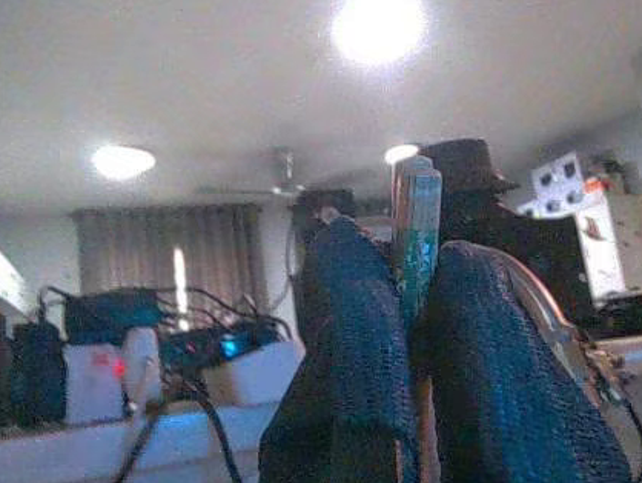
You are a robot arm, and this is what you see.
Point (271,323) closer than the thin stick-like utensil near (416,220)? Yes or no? No
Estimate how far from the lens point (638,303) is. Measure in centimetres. 75.0
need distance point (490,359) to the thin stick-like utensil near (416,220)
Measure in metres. 0.026
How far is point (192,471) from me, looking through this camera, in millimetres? 479
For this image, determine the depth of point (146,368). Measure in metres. 0.491
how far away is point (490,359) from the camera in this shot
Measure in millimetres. 67
